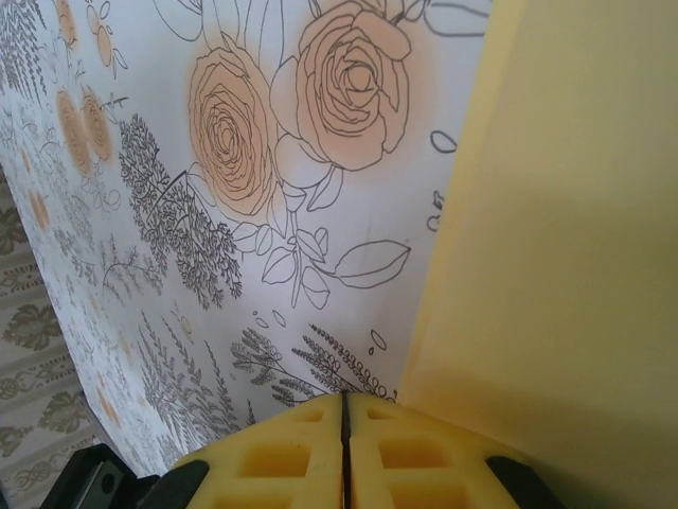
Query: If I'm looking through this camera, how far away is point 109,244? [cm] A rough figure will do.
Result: about 21 cm
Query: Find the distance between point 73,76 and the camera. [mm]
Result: about 172 mm
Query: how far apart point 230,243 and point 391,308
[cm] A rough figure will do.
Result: about 6 cm
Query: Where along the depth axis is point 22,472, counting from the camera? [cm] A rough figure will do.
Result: about 58 cm
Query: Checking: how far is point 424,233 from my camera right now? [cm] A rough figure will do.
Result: about 7 cm
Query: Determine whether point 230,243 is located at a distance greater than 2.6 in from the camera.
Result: yes
